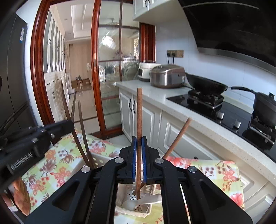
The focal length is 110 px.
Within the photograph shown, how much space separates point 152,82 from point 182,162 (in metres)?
0.76

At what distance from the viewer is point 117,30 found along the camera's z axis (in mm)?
1070

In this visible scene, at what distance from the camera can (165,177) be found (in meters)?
0.06

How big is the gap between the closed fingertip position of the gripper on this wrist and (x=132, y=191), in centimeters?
21.1

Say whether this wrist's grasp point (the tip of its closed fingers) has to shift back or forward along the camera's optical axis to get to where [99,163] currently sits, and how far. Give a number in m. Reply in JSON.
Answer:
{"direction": "forward", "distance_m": 0.073}

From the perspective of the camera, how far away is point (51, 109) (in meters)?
1.23

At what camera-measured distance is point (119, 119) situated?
5.412ft

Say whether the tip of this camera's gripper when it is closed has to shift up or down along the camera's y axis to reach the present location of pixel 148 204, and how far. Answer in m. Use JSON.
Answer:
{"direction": "down", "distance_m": 0.125}

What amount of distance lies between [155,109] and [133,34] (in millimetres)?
1216

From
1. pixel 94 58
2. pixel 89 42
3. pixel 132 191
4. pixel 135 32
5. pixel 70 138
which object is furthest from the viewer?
pixel 89 42

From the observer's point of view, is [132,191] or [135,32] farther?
[135,32]

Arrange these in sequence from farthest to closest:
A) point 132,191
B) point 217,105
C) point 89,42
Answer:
point 89,42 → point 217,105 → point 132,191

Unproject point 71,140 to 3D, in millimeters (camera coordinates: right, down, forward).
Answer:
(-328, 128, 432)

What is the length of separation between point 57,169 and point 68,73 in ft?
16.32

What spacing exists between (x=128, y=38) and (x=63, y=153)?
1490mm

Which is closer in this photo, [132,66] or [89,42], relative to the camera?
[132,66]

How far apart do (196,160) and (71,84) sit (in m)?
5.67

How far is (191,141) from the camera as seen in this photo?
0.49 m

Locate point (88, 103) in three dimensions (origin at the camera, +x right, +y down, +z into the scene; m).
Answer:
(-1.465, -0.280, 2.824)

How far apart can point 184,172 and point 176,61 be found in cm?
126.6

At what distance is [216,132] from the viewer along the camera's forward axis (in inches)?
13.08

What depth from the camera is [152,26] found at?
44.61 inches

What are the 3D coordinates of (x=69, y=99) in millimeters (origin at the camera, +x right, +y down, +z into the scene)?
(-2420, -517, 3103)

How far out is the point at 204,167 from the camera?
297 millimetres

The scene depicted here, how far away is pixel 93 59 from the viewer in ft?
3.48

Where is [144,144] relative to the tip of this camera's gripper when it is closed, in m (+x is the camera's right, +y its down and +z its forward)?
(0.004, -0.005, -0.023)

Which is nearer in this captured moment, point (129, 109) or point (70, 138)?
point (70, 138)
